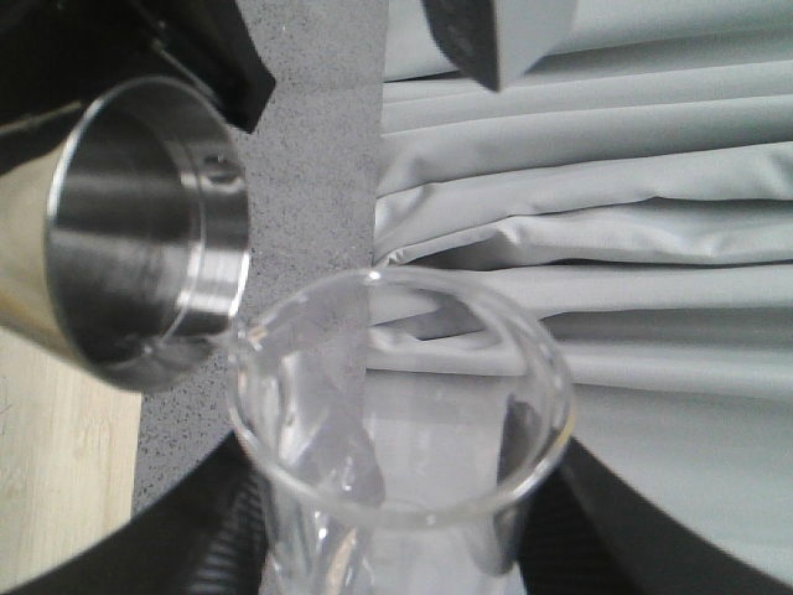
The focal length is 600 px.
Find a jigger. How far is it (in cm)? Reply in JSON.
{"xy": [125, 197], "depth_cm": 10.1}
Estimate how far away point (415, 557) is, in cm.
9.1
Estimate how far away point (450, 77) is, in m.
0.611
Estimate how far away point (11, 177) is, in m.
0.073
